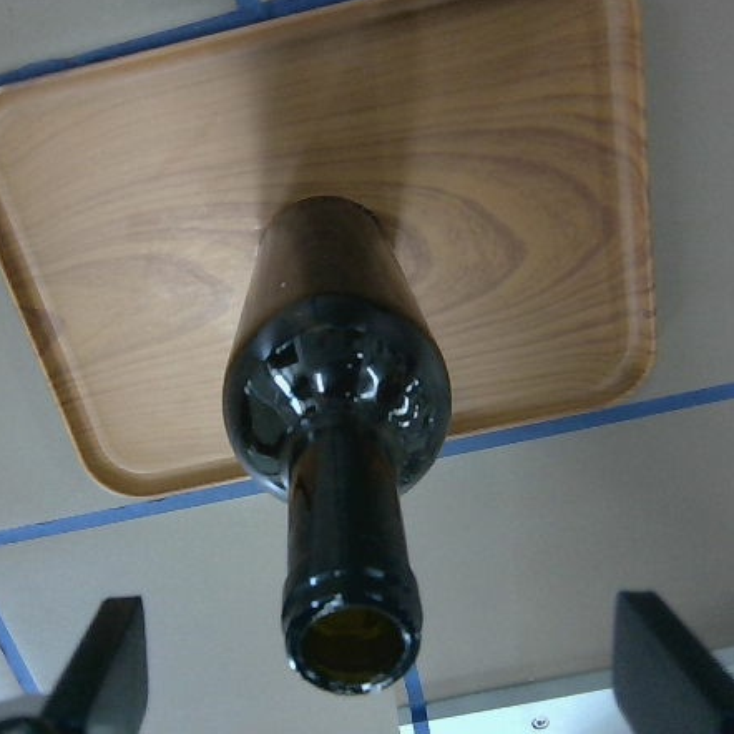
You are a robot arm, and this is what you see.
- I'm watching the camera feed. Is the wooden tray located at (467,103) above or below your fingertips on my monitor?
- above
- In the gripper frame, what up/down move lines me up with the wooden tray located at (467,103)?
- 14.2 centimeters up
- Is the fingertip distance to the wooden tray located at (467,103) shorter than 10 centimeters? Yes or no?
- no
